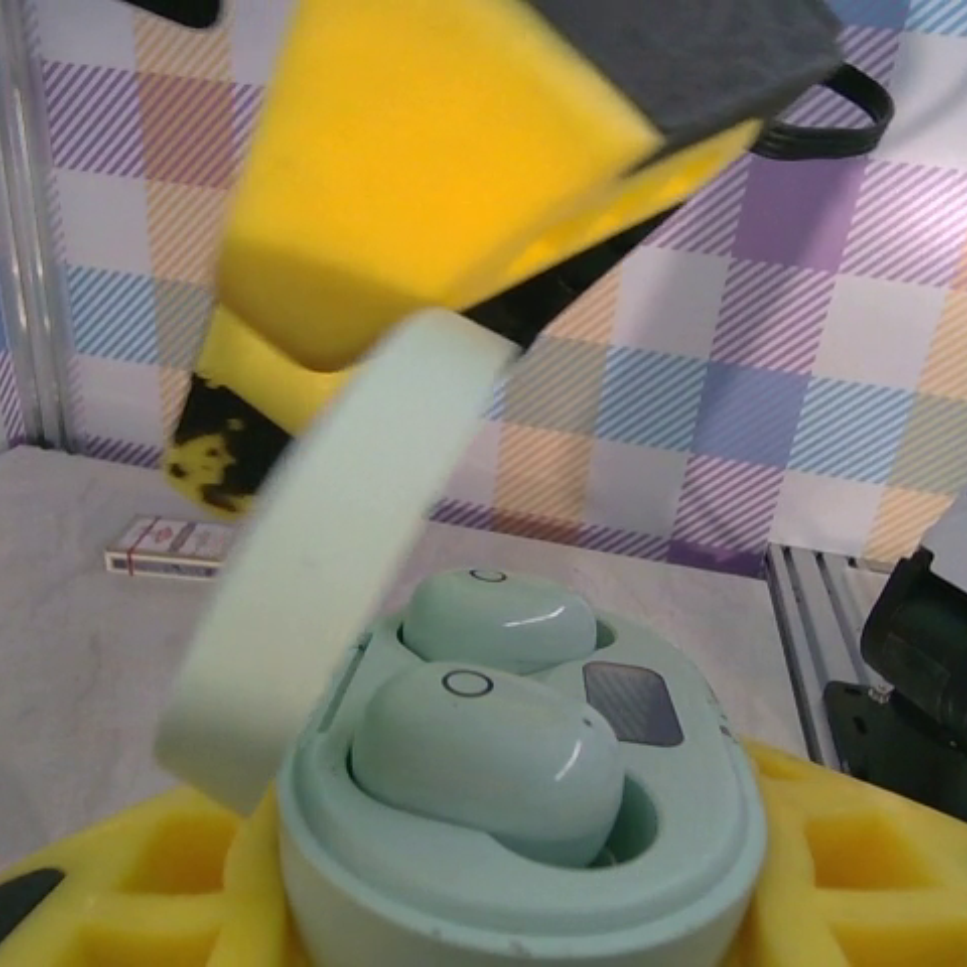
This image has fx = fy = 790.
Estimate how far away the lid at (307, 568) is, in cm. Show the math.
Real span ≈ 4.3 cm
Edges: (187, 780), (452, 316)
Span in pixels = √((452 - 187)² + (780 - 316)²) = 534 px
Distance = focal length · real span / span in pixels = 790 · 4.3 / 534 = 6.4 cm
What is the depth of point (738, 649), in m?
0.580
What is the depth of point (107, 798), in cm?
39.5
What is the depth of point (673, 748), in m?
0.066
